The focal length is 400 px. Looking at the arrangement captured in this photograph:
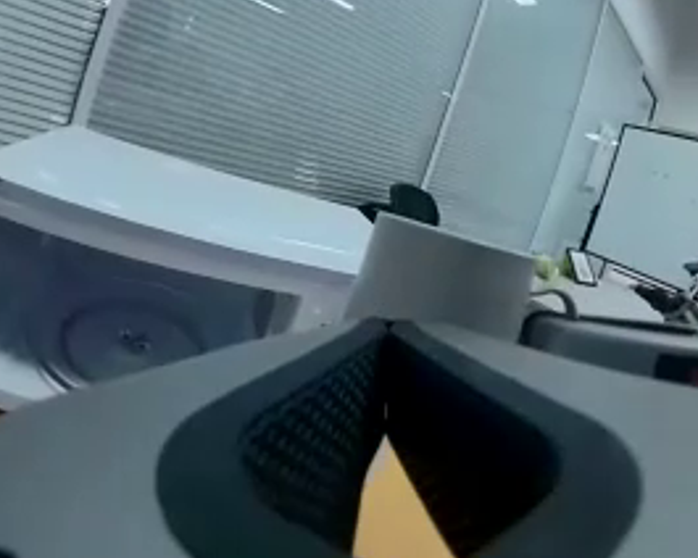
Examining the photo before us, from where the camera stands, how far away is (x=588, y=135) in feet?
6.939

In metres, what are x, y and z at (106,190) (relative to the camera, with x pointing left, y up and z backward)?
(0.214, 0.064, -0.320)

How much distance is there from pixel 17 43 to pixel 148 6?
0.285 m

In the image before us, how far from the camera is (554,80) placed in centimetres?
164.2

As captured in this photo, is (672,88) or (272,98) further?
(672,88)

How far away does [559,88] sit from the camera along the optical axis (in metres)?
1.697

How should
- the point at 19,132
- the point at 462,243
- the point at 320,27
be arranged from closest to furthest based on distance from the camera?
the point at 462,243 < the point at 19,132 < the point at 320,27

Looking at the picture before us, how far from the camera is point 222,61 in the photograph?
0.811 meters

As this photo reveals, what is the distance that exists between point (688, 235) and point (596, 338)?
8.457 ft

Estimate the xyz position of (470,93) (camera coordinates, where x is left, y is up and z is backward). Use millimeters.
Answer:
(-459, 673, -1324)

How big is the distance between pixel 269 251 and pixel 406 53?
1.022m

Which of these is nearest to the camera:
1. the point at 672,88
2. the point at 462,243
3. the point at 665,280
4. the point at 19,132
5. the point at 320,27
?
the point at 462,243

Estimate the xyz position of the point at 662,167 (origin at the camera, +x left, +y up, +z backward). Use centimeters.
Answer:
(-194.0, 55.2, -199.2)

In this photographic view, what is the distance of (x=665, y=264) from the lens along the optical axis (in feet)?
6.729

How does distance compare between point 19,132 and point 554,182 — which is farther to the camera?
point 554,182

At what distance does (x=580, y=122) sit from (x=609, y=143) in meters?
0.653

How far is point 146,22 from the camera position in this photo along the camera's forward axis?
2.214 feet

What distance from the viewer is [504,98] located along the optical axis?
1464mm

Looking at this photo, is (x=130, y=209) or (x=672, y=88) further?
(x=672, y=88)

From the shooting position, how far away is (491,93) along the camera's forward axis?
1395 millimetres

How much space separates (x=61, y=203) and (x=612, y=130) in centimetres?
309.9

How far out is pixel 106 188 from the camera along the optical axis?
0.325 m

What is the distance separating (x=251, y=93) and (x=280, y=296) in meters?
0.697
